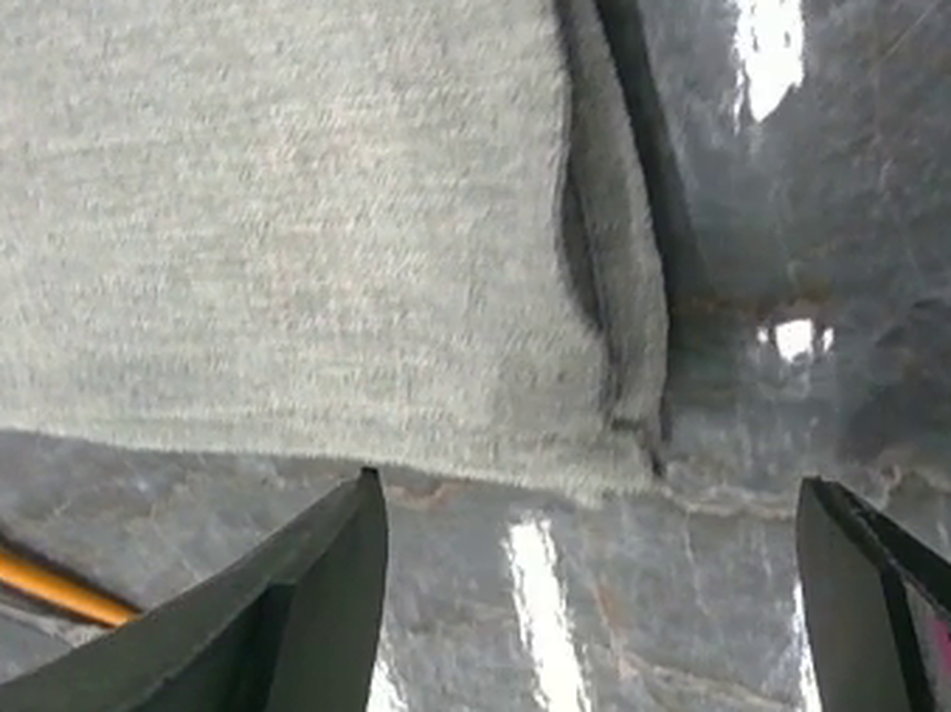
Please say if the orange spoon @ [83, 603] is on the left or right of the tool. left
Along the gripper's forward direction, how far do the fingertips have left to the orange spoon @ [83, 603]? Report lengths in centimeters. 5.4cm
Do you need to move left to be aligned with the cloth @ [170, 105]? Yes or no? yes
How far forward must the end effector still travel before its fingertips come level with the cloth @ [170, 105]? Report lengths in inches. 2.7in
